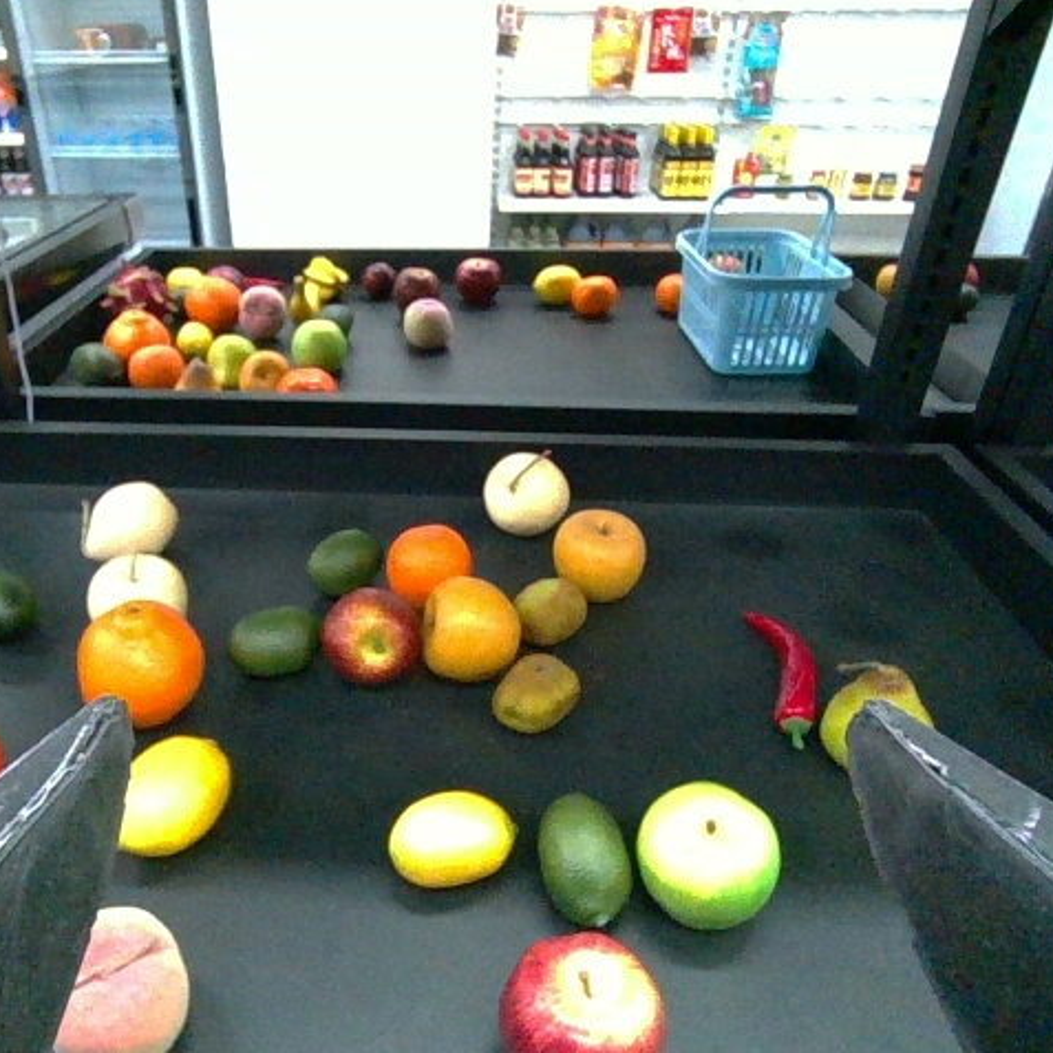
Question: Suppose the image is rotated 180 degrees. Which of the red chili at pixel (793, 676) or the lemon would end up nearer the bottom edge?
a. the red chili b. the lemon
Answer: a

Question: Knock the yellow-orange fruit at pixel (175, 793) into the lemon: which way does the lemon go on camera, right or left?
a. left b. right
Answer: b

Question: If the camera focused exactly on the lemon, would the cream apple at pixel (526, 493) be blurred because it lies in front of the focus or behind the focus?
a. behind the focus b. in front of the focus
Answer: a

Question: To centre the green-yellow apple at pixel (705, 853) in view, should the wrist camera pan left or right?
a. left b. right
Answer: b

Question: Suppose a radar at the camera lens pinged once. Would the echo off the cream apple at pixel (526, 493) arrive after the echo off the lemon?
a. yes b. no
Answer: a

Question: From the camera's view, which side of the yellow-orange fruit at pixel (175, 793) should I push, right or left, to slide it away from the red apple at pixel (581, 994)?
a. left b. right
Answer: b

